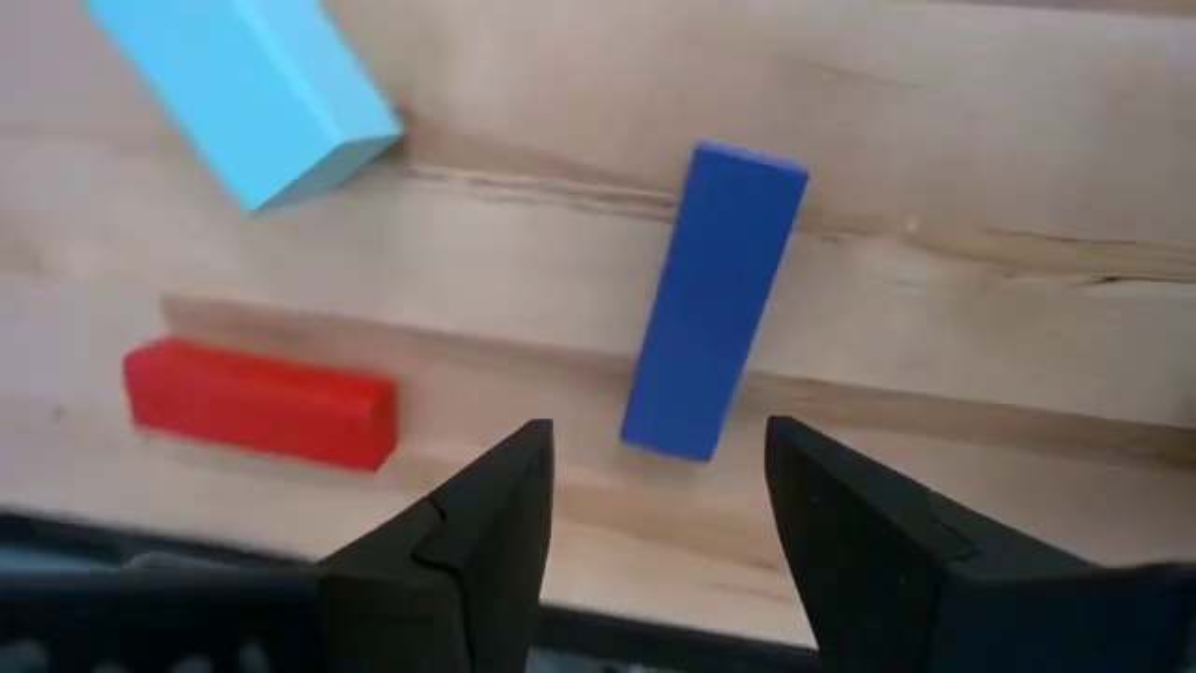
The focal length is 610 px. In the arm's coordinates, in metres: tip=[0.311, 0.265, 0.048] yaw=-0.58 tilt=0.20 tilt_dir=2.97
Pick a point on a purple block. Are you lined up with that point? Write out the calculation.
Purple block: at (714, 300)
Spot straight below the gripper: (688, 331)
Offset right in the picture ≈ 0.006 m
Offset up in the picture ≈ 0.009 m
Picture right, in the arm's axes = (cos(yaw), sin(yaw)) = (cos(-0.58), sin(-0.58)) = (0.836, -0.548)
Picture up, in the arm's axes = (-sin(yaw), cos(yaw)) = (0.548, 0.836)
Move = offset right × picture right + offset up × picture up = 0.006 × (0.836, -0.548) + 0.009 × (0.548, 0.836) = (0.010, 0.004) m
New position = tip + move = (0.311, 0.265) + (0.010, 0.004) = (0.321, 0.269) m
Distance to move = √(0.010² + 0.004²) = 0.011 m
Lined up (within 0.02 m)? 0.011 < 0.02, so yes
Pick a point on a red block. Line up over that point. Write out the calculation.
Red block: at (262, 404)
Spot straight below the gripper: (688, 331)
Offset right in the picture ≈ -0.118 m
Offset up in the picture ≈ -0.027 m
Picture right, in the arm's axes = (cos(yaw), sin(yaw)) = (cos(-0.58), sin(-0.58)) = (0.836, -0.548)
Picture up, in the arm's axes = (-sin(yaw), cos(yaw)) = (0.548, 0.836)
Move = offset right × picture right + offset up × picture up = -0.118 × (0.836, -0.548) + (-0.027) × (0.548, 0.836) = (-0.113, 0.042) m
New position = tip + move = (0.311, 0.265) + (-0.113, 0.042) = (0.198, 0.307) m
Distance to move = √((-0.113)² + 0.042²) = 0.121 m
Lined up to begin with (within 0.02 m)? 0.121 ≥ 0.02, so no
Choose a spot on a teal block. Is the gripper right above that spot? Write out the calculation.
Teal block: at (243, 94)
Spot straight below the gripper: (688, 331)
Offset right in the picture ≈ -0.092 m
Offset up in the picture ≈ 0.056 m
Picture right, in the arm's axes = (cos(yaw), sin(yaw)) = (cos(-0.58), sin(-0.58)) = (0.836, -0.548)
Picture up, in the arm's axes = (-sin(yaw), cos(yaw)) = (0.548, 0.836)
Move = offset right × picture right + offset up × picture up = -0.092 × (0.836, -0.548) + 0.056 × (0.548, 0.836) = (-0.046, 0.097) m
New position = tip + move = (0.311, 0.265) + (-0.046, 0.097) = (0.265, 0.362) m
Distance to move = √((-0.046)² + 0.097²) = 0.107 m
Lined up (within 0.02 m)? 0.107 ≥ 0.02, so no
